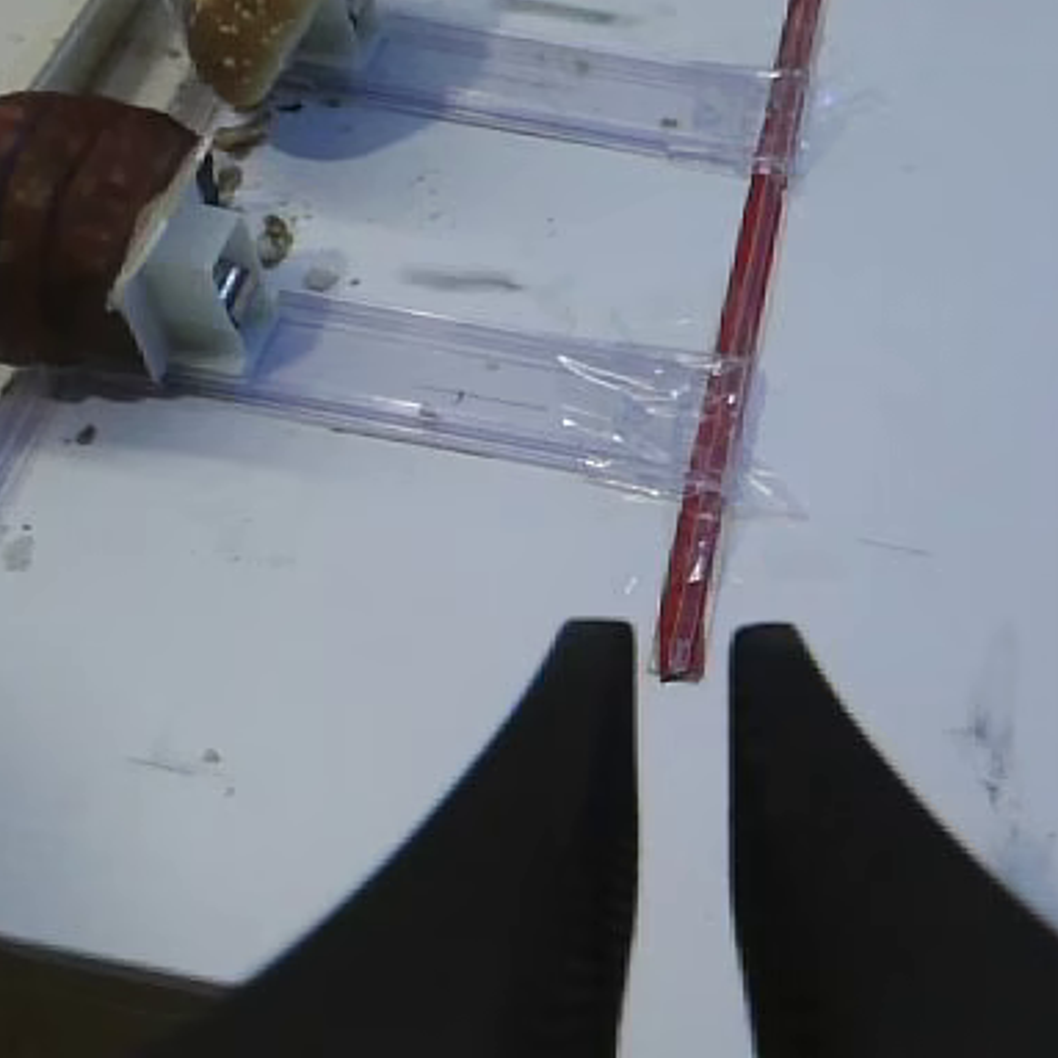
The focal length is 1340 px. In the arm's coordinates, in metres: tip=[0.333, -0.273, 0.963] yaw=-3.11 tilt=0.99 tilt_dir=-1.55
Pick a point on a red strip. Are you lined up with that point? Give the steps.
Red strip: pixel (691, 567)
Spot straight below the gripper: (661, 1038)
Gap right in the picture ≈ 0.006 m
Gap up in the picture ≈ 0.098 m
Picture right, in the arm's axes = (cos(yaw), sin(yaw)) = (cos(-3.11), sin(-3.11)) = (-1.000, -0.032)
Picture up, in the arm's axes = (-sin(yaw), cos(yaw)) = (0.032, -1.000)
Move = gap right * picture right + gap up * picture up = 0.006 * (-1.000, -0.032) + 0.098 * (0.032, -1.000) = (-0.003, -0.098) m
Target = tip + move = (0.333, -0.273) + (-0.003, -0.098) = (0.330, -0.371) m
Length of the move = sqrt((-0.003)^2 + (-0.098)^2) = 0.098 m
Lined up (within 0.02 m)? 0.098 >= 0.02, so no
